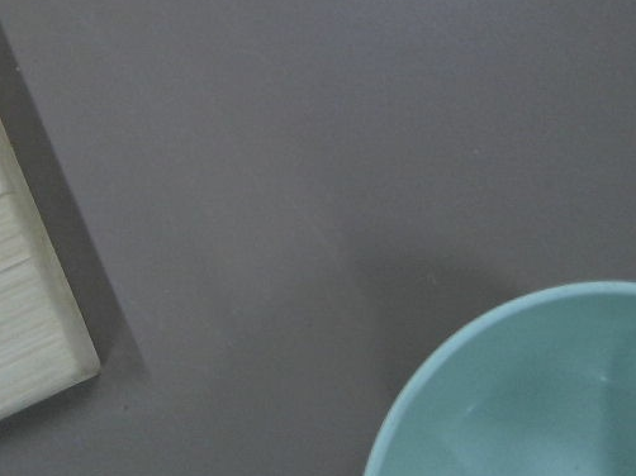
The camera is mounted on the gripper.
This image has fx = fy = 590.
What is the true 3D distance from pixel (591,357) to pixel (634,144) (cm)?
7.7 cm
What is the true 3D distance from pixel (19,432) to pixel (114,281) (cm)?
5.8 cm
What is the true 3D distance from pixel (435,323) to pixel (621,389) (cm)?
6.2 cm
